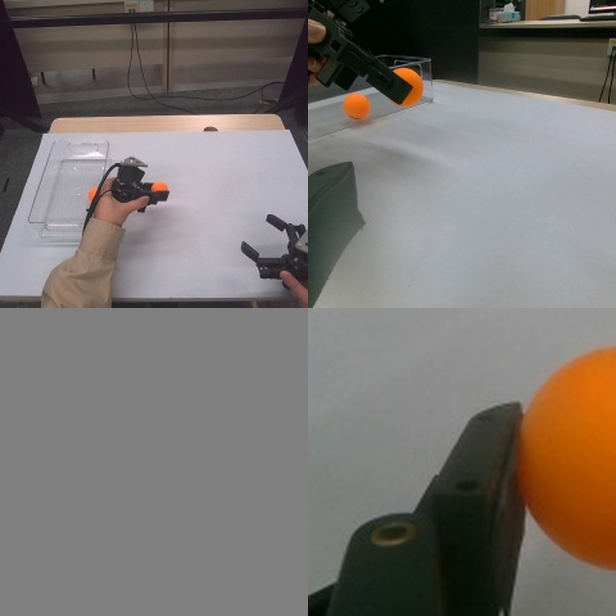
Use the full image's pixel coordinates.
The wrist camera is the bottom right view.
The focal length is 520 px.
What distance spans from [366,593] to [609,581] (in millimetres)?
121

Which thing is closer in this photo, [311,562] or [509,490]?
[509,490]

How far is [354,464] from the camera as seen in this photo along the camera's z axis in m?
0.172

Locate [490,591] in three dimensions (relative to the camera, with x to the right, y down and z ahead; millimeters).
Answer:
(4, 18, 75)

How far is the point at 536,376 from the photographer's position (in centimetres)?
19.4

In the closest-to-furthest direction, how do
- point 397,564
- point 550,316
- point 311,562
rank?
point 397,564
point 311,562
point 550,316

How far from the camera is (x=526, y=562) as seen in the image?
165 mm

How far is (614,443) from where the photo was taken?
6.5cm

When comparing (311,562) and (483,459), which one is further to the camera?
(311,562)

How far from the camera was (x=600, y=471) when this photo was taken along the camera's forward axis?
0.220 feet

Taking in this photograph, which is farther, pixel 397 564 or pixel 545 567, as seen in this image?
pixel 545 567

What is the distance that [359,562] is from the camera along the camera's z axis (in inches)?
2.64

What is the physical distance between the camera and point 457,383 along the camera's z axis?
188 mm

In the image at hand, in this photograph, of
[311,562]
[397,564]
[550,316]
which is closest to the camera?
[397,564]

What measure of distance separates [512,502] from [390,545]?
23 millimetres

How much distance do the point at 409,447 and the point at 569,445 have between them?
111 mm

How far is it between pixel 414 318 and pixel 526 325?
43mm

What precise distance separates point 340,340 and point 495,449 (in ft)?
0.409

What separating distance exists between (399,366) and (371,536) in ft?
0.410

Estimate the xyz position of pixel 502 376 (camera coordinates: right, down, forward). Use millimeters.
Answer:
(15, -32, 192)

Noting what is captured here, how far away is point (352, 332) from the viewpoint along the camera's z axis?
0.192 meters

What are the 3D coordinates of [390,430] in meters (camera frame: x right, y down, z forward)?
(-0.022, -0.010, 0.178)

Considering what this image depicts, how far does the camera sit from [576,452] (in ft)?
0.226
